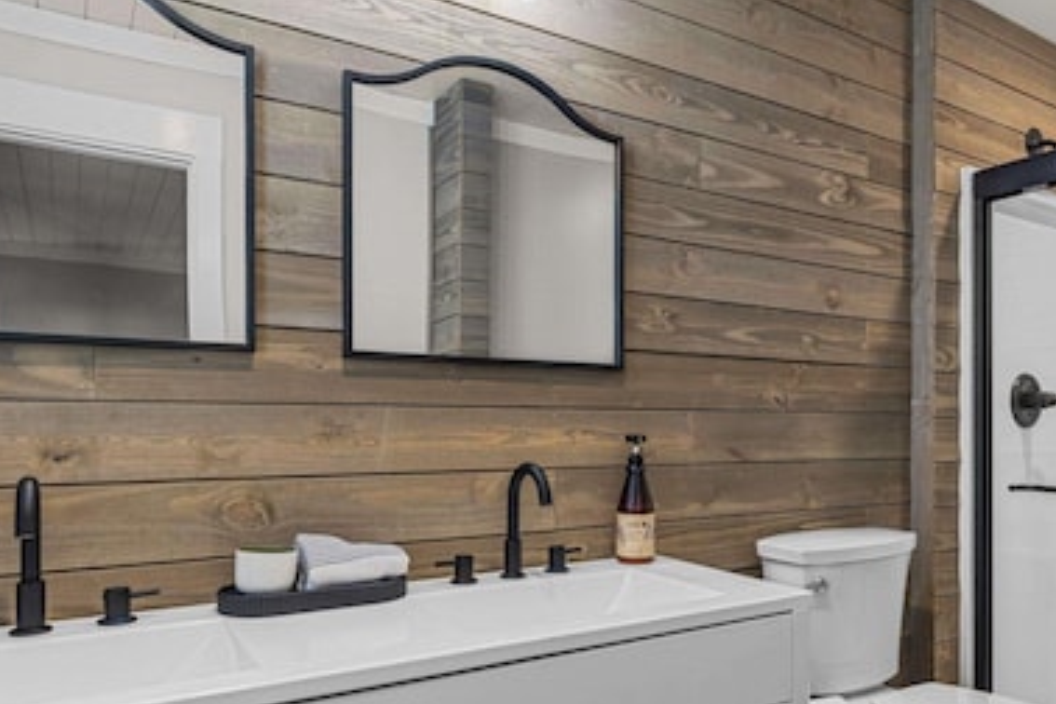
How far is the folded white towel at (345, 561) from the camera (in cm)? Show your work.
Opposite edges: (298, 561), (410, 561)
Physical size ~ 18.5 cm
Size in pixels = 410 - 298 = 112 px
Focal length ~ 900 px
Distance = focal length * physical size / size in pixels = 900 * 18.5 / 112 = 148.7 cm
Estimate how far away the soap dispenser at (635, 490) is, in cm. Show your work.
Opposite edges: (635, 433), (635, 563)
Physical size ~ 26.9 cm
Size in pixels = 563 - 433 = 130 px
Distance = focal length * physical size / size in pixels = 900 * 26.9 / 130 = 186.2 cm
